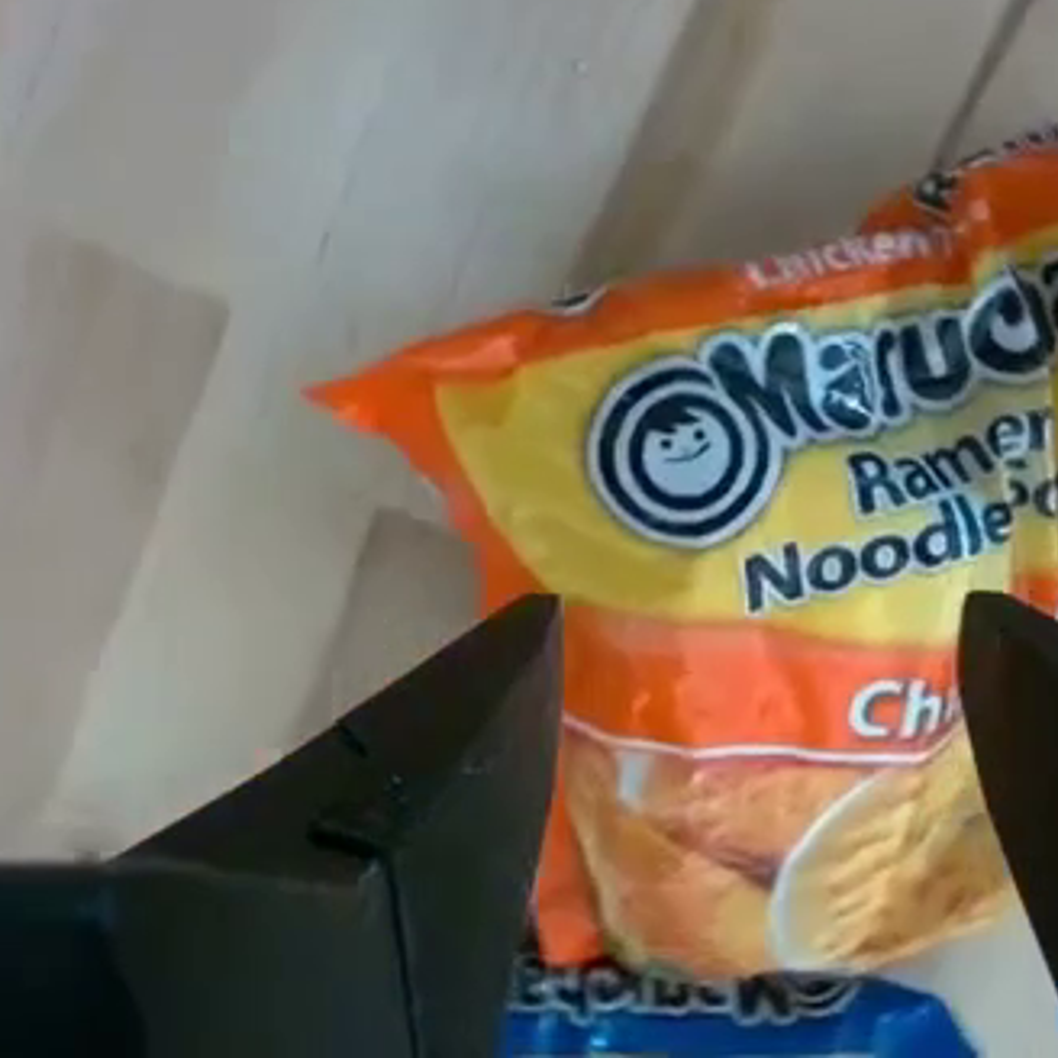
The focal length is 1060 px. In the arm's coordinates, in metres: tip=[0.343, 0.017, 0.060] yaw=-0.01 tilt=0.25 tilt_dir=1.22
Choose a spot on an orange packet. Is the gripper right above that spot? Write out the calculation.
Orange packet: pixel (888, 543)
Where the gripper would land: (759, 605)
Offset right in the picture ≈ 0.017 m
Offset up in the picture ≈ 0.007 m
Picture right, in the arm's axes = (cos(yaw), sin(yaw)) = (cos(-0.01), sin(-0.01)) = (1.000, -0.010)
Picture up, in the arm's axes = (-sin(yaw), cos(yaw)) = (0.010, 1.000)
Move = offset right * picture right + offset up * picture up = 0.017 * (1.000, -0.010) + 0.007 * (0.010, 1.000) = (0.017, 0.007) m
New position = tip + move = (0.343, 0.017) + (0.017, 0.007) = (0.360, 0.024) m
Distance to move = sqrt(0.017^2 + 0.007^2) = 0.018 m
Lined up (within 0.02 m)? 0.018 < 0.02, so yes
